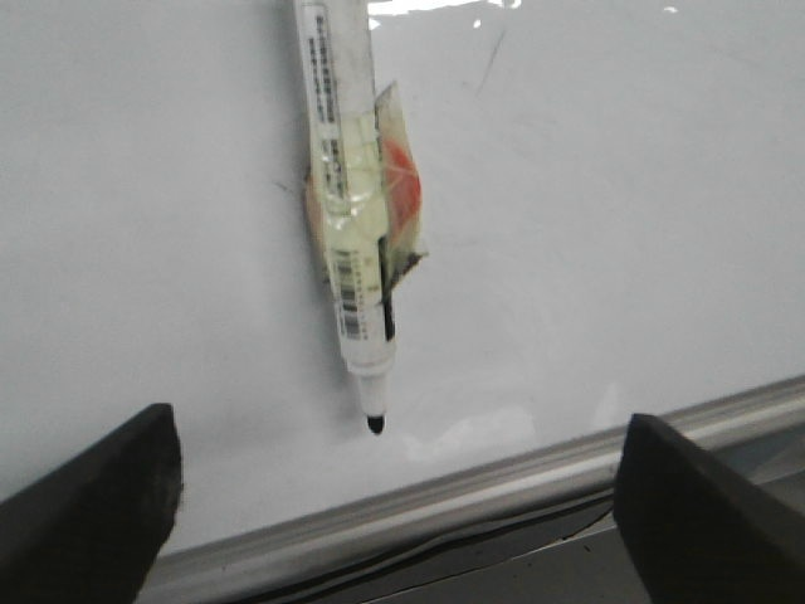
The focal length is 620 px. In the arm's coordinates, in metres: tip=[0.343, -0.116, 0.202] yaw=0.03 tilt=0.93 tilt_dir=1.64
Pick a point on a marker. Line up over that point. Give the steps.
Marker: at (333, 25)
Going straight down, the gripper lands at: (405, 552)
Error right in the image ≈ -0.014 m
Error up in the image ≈ 0.075 m
Image right, in the arm's axes = (cos(yaw), sin(yaw)) = (cos(0.03), sin(0.03)) = (1.000, 0.030)
Image up, in the arm's axes = (-sin(yaw), cos(yaw)) = (-0.030, 1.000)
Move = error right × image right + error up × image up = -0.014 × (1.000, 0.030) + 0.075 × (-0.030, 1.000) = (-0.016, 0.075) m
New position = tip + move = (0.343, -0.116) + (-0.016, 0.075) = (0.327, -0.041) m
Distance to move = √((-0.016)² + 0.075²) = 0.077 m
Lined up before the move (within 0.02 m)? 0.077 ≥ 0.02, so no
